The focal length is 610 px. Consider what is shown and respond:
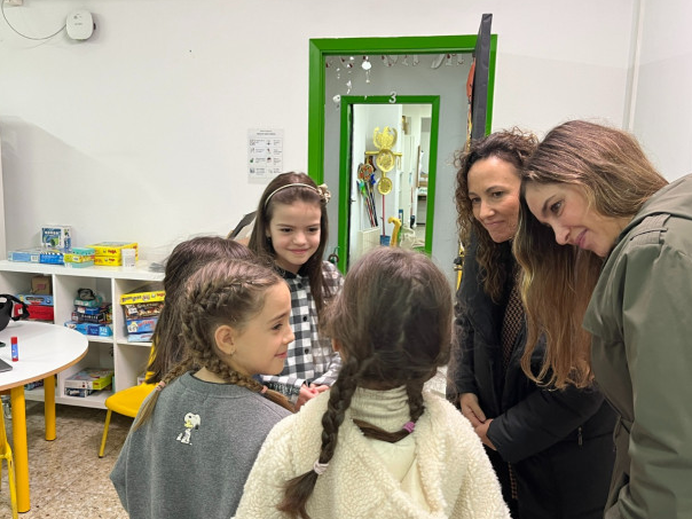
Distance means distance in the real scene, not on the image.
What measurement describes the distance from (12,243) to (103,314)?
1.01 metres

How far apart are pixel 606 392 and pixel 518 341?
1.45 ft

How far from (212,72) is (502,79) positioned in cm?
168

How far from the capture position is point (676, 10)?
2807mm

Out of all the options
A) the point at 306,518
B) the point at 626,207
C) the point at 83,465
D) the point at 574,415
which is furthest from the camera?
the point at 83,465

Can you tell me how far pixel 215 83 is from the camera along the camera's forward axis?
3.68m

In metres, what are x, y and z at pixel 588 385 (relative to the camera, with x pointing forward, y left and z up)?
(1.41, -0.55, -0.29)

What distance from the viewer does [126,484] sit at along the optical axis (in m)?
1.24

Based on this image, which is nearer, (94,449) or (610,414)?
(610,414)

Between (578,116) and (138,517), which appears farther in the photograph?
(578,116)

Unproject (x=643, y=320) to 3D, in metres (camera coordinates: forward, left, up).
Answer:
(0.89, -0.42, -0.09)

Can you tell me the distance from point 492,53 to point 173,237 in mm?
2165

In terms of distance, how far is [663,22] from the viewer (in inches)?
116

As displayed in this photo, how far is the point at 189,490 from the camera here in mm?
1120

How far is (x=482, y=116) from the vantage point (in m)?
2.94

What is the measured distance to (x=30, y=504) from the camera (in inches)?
105

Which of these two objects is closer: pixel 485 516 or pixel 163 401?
pixel 485 516

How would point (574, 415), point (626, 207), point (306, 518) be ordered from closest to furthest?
point (306, 518)
point (626, 207)
point (574, 415)

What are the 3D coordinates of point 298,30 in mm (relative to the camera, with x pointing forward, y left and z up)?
(3548, 277, 1320)

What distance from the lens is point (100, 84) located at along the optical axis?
12.5ft

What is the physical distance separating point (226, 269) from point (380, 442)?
1.47 ft

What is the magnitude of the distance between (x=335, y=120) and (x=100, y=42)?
1848mm

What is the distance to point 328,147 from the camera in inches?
199
